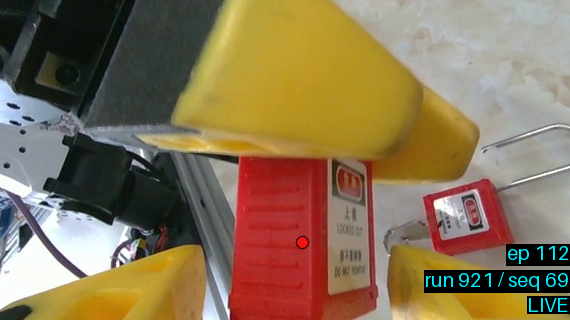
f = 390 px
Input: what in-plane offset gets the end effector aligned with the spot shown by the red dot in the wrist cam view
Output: Right 0.001 m / up 0.019 m
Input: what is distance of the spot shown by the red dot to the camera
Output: 0.074 m
